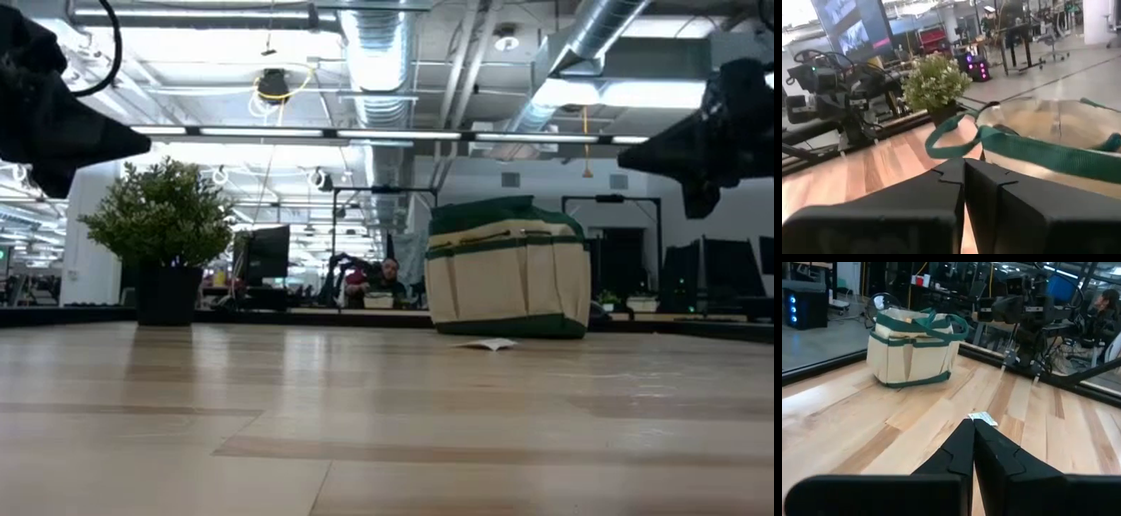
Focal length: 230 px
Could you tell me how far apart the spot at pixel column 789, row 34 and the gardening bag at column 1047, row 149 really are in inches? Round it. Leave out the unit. 234
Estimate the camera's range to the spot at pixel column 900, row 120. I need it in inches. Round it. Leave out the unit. 33
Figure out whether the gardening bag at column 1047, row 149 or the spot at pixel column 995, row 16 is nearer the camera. gardening bag at column 1047, row 149
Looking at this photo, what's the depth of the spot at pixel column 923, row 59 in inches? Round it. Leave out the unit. 24
